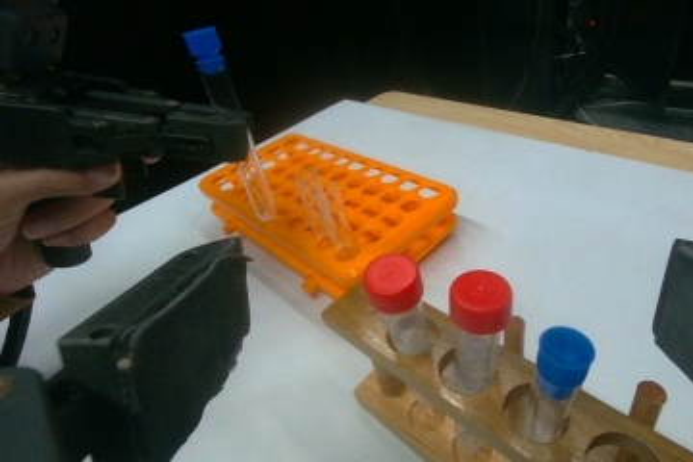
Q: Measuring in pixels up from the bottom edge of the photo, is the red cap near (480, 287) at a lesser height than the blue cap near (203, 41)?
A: yes
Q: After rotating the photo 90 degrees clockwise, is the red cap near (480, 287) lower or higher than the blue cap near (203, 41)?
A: lower
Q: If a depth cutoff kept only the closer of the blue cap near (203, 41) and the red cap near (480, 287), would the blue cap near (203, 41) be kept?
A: no
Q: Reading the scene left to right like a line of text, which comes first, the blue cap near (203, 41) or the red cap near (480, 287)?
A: the blue cap
